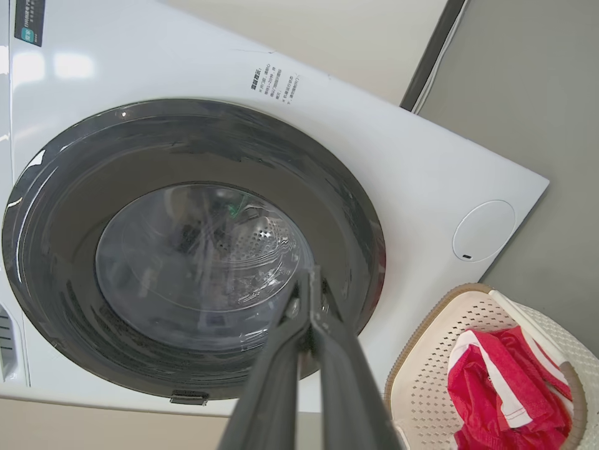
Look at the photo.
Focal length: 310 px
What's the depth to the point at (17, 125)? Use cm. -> 31.9
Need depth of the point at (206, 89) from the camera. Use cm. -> 31.7
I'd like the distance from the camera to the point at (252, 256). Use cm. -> 46.3
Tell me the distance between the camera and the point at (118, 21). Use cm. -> 28.3
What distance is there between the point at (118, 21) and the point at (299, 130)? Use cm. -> 19.9
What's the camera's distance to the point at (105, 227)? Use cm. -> 36.2
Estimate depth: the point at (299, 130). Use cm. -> 34.3
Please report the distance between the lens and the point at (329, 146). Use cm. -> 35.5
